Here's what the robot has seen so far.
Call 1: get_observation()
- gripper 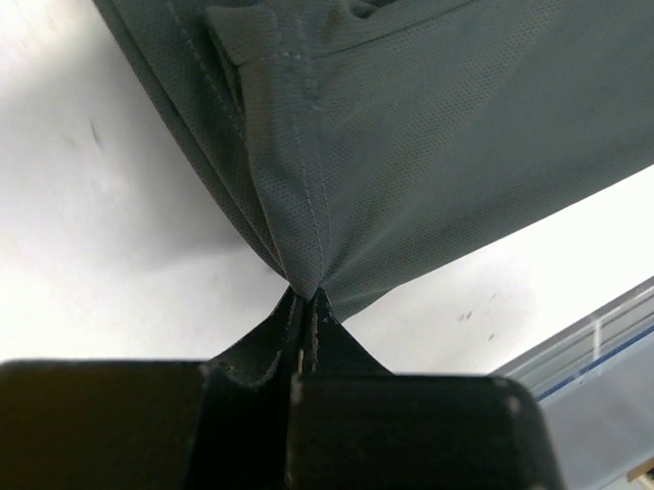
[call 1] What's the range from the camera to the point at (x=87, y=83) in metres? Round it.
0.11

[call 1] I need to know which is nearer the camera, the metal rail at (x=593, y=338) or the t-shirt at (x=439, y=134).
t-shirt

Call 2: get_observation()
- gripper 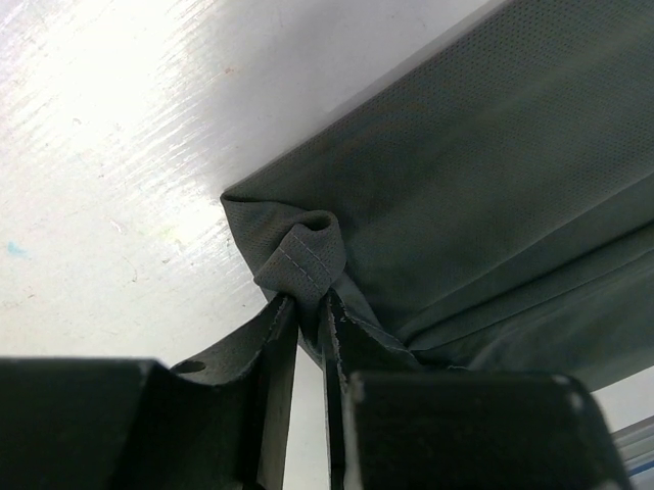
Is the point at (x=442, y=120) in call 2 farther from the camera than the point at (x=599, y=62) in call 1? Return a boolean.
False

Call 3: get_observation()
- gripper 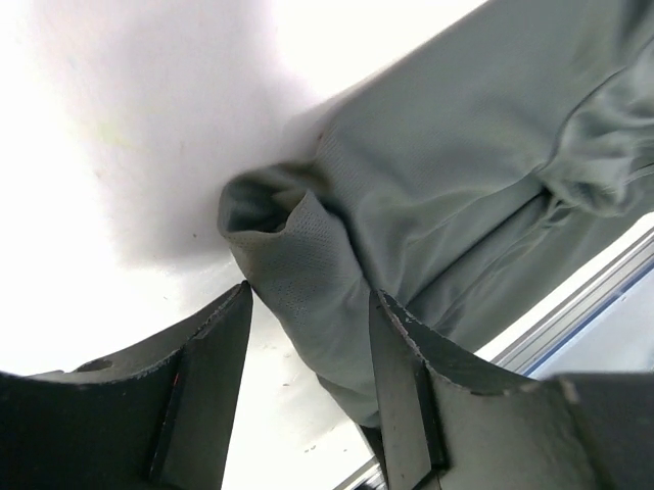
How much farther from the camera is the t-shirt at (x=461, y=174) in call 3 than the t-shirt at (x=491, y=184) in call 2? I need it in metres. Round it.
0.03

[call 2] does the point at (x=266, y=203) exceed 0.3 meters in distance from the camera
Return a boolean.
False

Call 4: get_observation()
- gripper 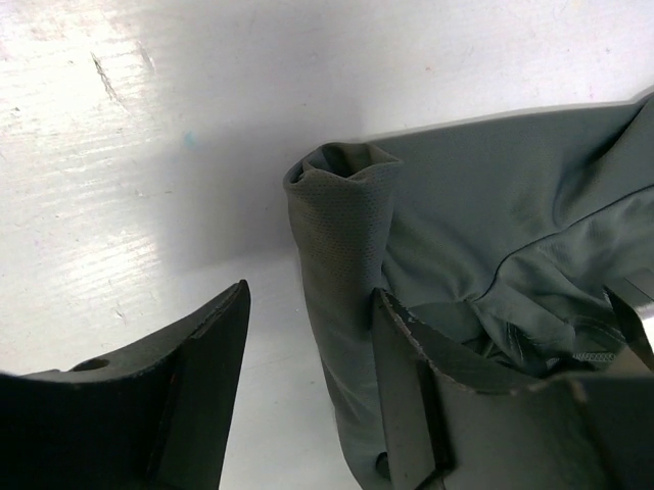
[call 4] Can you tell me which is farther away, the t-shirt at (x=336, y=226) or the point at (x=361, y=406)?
point at (x=361, y=406)

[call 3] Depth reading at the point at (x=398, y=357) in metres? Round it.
0.09

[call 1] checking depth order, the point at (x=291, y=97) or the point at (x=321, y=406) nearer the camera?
point at (x=321, y=406)

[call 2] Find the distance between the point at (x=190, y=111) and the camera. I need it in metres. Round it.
0.13

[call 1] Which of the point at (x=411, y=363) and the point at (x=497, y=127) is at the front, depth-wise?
point at (x=497, y=127)

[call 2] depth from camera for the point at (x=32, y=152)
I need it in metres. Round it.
0.13

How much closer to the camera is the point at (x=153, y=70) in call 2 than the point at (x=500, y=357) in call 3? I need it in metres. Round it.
0.24

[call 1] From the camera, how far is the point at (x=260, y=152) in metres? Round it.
0.12

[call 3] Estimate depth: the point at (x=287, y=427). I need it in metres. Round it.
0.25

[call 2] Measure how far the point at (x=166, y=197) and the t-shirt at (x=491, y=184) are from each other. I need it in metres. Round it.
0.12

